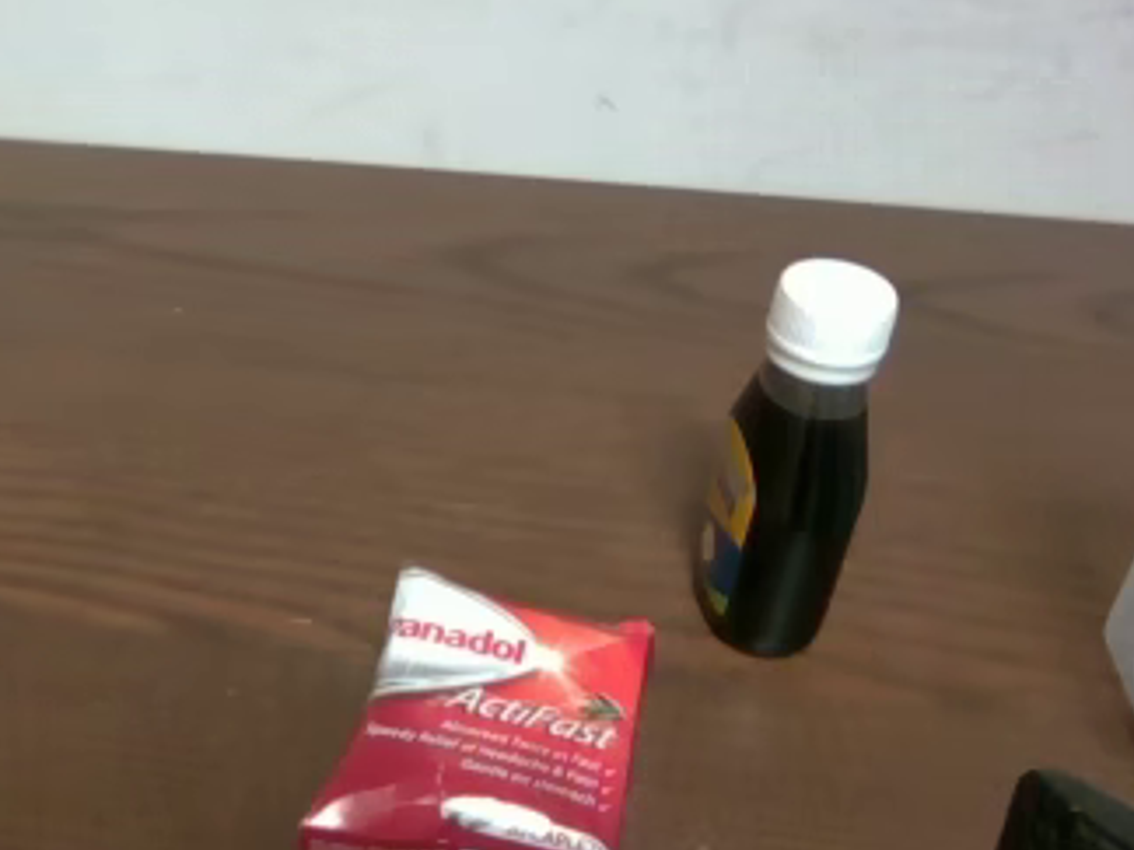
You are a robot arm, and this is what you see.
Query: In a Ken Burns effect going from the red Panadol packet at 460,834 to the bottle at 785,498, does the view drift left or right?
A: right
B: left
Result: A: right
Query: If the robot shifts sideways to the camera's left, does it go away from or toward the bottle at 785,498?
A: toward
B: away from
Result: B: away from
